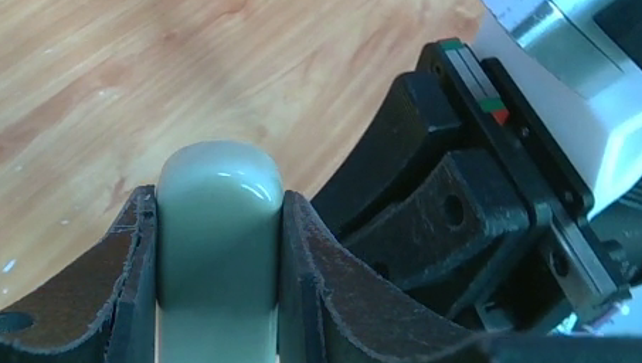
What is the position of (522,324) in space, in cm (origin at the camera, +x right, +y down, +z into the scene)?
(5.6, 4.0, 18.7)

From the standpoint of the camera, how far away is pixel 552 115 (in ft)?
0.528

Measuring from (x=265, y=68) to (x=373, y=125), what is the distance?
10.54 inches

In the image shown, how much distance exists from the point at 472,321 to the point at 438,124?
61 mm

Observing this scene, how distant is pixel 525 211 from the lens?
153mm

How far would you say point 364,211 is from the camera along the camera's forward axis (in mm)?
184

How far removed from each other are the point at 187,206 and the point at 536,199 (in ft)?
0.271

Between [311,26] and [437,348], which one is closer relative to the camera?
[437,348]

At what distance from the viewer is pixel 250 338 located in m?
0.143

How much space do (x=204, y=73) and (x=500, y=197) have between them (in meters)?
0.290

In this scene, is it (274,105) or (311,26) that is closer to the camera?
(274,105)

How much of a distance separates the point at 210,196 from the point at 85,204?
0.816 ft

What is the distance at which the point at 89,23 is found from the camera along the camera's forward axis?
36.4 centimetres

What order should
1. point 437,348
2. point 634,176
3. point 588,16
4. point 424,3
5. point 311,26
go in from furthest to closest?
point 424,3, point 311,26, point 634,176, point 588,16, point 437,348

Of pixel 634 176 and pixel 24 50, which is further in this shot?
pixel 24 50

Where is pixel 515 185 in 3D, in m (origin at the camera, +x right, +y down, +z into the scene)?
(0.046, 0.000, 0.156)

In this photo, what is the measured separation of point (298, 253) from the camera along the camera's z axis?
0.346 ft

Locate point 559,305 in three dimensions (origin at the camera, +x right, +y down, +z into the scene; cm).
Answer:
(6.1, 3.2, 17.3)

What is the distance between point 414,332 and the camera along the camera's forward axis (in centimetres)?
7.5

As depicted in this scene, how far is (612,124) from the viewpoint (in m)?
0.142

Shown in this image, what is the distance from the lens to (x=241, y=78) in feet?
1.383

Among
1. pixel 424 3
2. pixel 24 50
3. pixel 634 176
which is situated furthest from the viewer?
pixel 424 3

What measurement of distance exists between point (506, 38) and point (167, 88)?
262 millimetres
